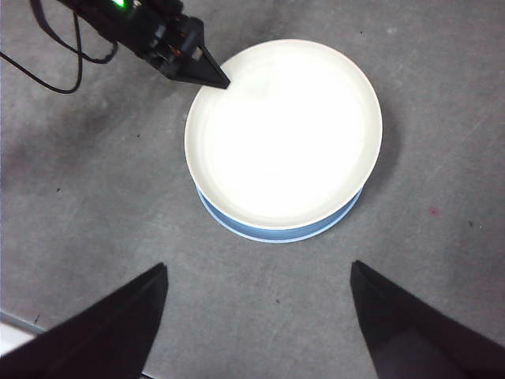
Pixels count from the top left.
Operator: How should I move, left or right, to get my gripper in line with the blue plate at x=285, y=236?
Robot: Right
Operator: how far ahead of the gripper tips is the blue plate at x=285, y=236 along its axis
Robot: 23 centimeters
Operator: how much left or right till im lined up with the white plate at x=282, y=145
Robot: Right: 3 centimeters
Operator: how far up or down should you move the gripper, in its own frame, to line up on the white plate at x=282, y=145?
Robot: Down: 3 centimeters
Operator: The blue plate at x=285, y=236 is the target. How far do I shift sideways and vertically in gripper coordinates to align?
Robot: Right: 3 centimeters, down: 11 centimeters
